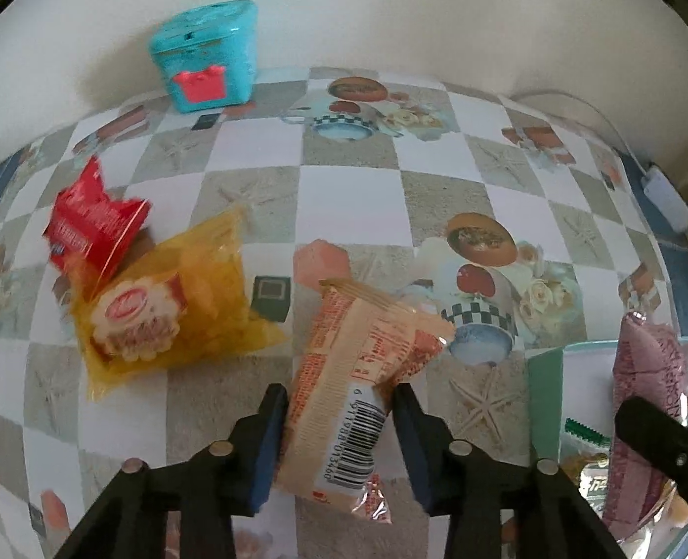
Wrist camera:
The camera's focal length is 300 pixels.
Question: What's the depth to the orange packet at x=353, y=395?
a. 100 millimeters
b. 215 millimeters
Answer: a.

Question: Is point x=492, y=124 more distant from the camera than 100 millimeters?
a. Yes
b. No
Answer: a.

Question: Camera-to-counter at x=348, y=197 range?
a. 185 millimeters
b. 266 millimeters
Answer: a.

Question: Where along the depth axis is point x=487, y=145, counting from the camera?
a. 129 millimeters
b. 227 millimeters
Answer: b.

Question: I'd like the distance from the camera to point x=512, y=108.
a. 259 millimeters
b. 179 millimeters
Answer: a.

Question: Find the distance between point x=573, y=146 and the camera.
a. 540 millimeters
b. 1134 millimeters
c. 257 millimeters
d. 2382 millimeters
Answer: c.

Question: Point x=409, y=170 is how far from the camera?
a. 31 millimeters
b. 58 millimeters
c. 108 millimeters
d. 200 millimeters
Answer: d.

